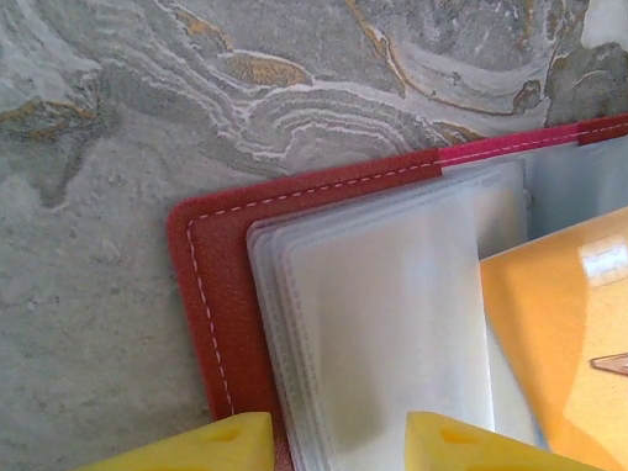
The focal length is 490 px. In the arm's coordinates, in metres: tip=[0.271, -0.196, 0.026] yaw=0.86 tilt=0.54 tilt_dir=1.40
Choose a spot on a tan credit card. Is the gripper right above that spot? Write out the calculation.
Tan credit card: at (603, 308)
Going straight down, the gripper lands at: (332, 432)
Gap right in the image ≈ 0.049 m
Gap up in the image ≈ 0.024 m
Image right, in the arm's axes = (cos(yaw), sin(yaw)) = (cos(0.86), sin(0.86)) = (0.652, 0.758)
Image up, in the arm's axes = (-sin(yaw), cos(yaw)) = (-0.758, 0.652)
Move = gap right × image right + gap up × image up = 0.049 × (0.652, 0.758) + 0.024 × (-0.758, 0.652) = (0.014, 0.053) m
Goal = tip + move = (0.271, -0.196) + (0.014, 0.053) = (0.285, -0.143) m
Distance to move = √(0.014² + 0.053²) = 0.055 m
Lined up (within 0.02 m)? 0.055 ≥ 0.02, so no
